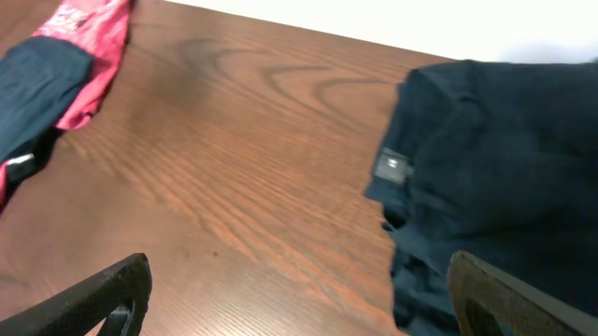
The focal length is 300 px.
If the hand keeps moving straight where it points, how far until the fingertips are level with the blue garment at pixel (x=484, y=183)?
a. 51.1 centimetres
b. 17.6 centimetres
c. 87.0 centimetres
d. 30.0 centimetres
b.

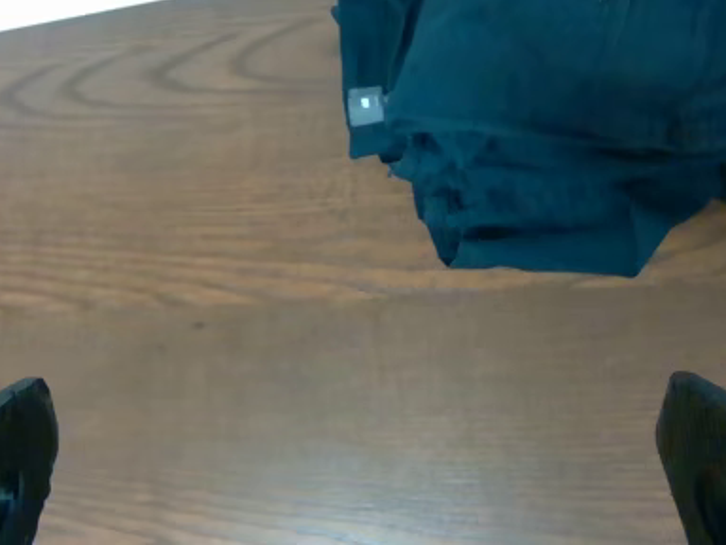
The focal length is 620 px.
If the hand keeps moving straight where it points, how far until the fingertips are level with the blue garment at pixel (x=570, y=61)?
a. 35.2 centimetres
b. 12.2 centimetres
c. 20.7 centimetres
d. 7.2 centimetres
a.

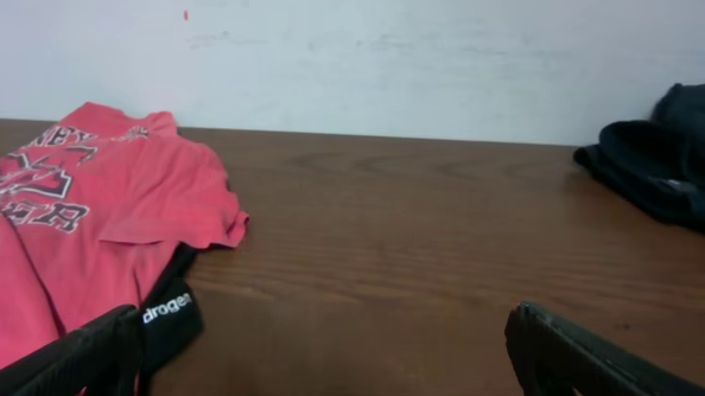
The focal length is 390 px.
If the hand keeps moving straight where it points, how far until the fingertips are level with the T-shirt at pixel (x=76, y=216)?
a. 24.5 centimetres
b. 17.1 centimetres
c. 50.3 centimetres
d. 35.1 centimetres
a.

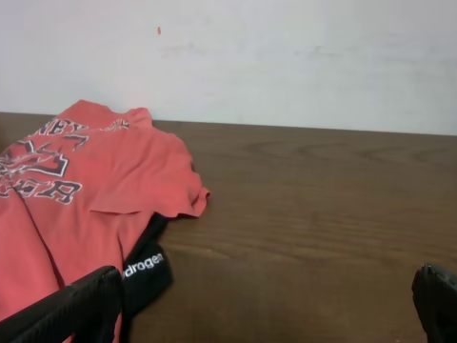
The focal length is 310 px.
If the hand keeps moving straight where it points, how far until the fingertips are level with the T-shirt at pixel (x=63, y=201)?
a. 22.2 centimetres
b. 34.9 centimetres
a.

